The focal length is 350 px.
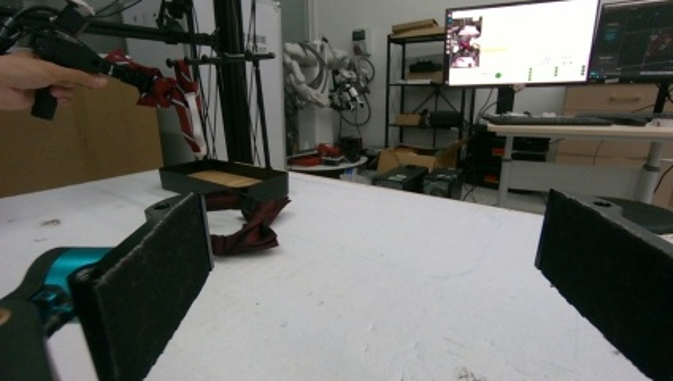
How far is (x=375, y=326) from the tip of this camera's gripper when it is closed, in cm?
13.4

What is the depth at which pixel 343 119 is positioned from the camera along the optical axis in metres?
3.68

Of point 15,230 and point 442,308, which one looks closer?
point 442,308

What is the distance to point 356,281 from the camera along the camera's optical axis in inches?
10.58

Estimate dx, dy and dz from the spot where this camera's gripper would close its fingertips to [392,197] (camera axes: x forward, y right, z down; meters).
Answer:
(0.364, 0.068, 0.004)

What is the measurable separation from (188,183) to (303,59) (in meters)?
2.77

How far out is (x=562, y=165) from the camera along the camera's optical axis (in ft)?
5.44

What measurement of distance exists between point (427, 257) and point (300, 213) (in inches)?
6.75

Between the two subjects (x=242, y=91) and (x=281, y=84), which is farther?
(x=281, y=84)

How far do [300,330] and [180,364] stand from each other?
0.228 feet

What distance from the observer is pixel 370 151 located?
3465 millimetres

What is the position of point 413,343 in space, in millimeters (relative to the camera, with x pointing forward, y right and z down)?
(203, 45, 91)

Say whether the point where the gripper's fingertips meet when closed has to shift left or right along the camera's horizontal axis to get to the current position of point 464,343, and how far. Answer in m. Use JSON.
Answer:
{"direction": "right", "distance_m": 0.066}

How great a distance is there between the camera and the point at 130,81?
0.49 meters

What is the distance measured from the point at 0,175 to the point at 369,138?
2815 millimetres

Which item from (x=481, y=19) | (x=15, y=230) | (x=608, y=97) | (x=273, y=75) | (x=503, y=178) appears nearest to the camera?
(x=15, y=230)

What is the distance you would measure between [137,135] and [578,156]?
2.67 metres

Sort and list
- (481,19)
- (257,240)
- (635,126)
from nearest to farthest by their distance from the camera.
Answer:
(257,240) < (635,126) < (481,19)

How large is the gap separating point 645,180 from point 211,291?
1.94 metres

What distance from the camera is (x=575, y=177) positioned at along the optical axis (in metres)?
1.66

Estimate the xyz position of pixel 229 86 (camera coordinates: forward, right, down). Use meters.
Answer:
(1.447, -0.451, -0.433)

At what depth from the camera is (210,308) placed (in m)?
0.24

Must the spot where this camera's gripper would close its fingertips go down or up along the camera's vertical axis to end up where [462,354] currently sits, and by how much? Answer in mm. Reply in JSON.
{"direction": "down", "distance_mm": 87}

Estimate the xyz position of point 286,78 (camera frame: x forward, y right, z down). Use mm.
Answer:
(2866, -417, -923)

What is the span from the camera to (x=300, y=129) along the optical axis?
3.26m

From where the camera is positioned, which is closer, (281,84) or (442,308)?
(442,308)

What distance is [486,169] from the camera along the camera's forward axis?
2.77 m
